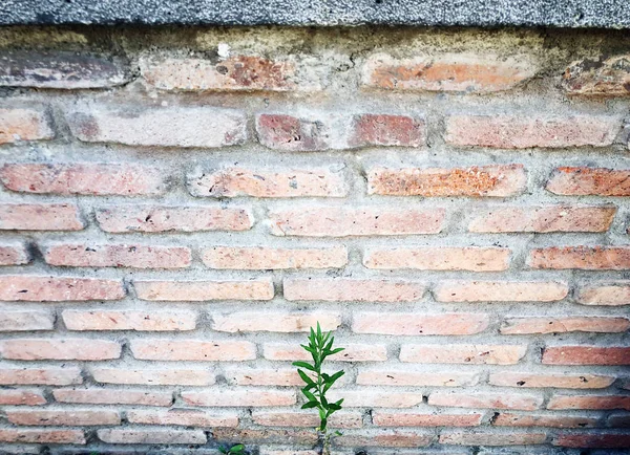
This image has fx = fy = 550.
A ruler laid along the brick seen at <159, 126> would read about 21.0 centimetres.
